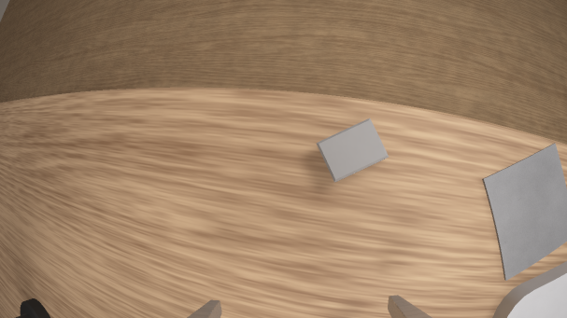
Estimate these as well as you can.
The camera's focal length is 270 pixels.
The separation between the fingertips and the tile at [530, 210] measures 6.3 in.
The lateral move that lines the hand up with the block at [352, 150] is 1.0 in right.
In the wrist view, the vertical jog that puts the tool tip in line with the block at [352, 150] is 3.1 in up.
The fingertips lie closer to one of the surface at [101, 183] and the surface at [272, 293]: the surface at [272, 293].
